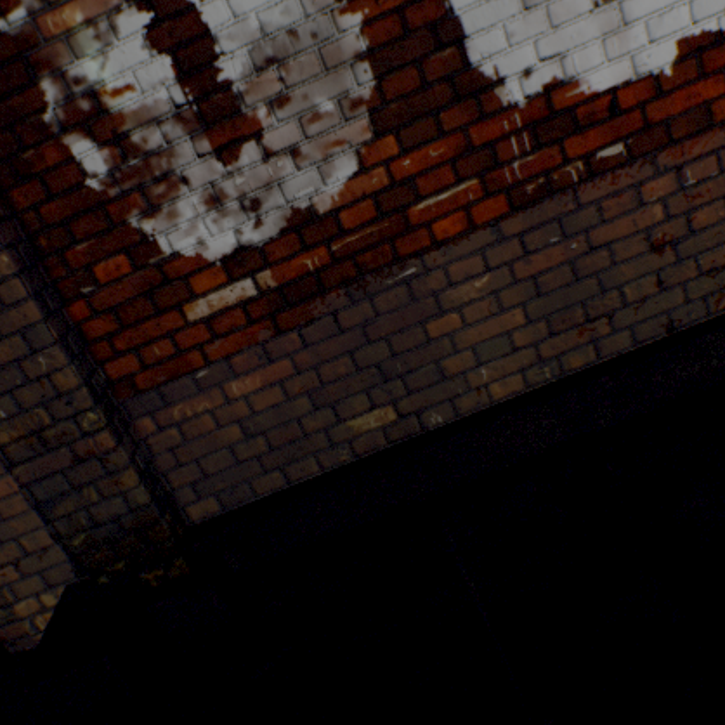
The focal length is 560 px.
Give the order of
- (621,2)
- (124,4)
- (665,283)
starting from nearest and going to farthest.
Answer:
(124,4)
(621,2)
(665,283)

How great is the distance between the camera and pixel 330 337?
2.24m

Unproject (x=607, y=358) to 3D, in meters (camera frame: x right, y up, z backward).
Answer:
(1.00, 0.03, -2.47)

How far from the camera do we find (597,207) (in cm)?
222

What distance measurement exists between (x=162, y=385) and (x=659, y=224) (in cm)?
207

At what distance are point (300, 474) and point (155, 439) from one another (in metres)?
0.64

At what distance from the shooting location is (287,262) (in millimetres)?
2100

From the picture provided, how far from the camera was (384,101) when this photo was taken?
195 cm

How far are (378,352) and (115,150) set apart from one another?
1272 millimetres

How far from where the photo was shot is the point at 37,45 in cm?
169

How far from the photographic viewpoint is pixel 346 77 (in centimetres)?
190

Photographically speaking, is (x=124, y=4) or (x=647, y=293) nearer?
(x=124, y=4)

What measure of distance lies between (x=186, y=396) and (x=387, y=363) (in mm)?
839

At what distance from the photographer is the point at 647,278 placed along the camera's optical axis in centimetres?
236

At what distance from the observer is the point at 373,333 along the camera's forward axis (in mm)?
2264

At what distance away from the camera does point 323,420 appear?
7.77ft

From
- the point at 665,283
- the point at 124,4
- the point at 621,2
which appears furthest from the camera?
the point at 665,283

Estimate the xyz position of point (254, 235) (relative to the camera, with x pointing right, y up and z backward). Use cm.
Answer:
(-42, 49, -204)

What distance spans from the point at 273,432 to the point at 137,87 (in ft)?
4.70

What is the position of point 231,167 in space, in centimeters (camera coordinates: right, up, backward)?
(-48, 72, -194)

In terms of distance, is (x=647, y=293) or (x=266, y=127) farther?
(x=647, y=293)

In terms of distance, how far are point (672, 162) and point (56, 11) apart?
229 centimetres

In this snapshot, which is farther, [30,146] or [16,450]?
[16,450]
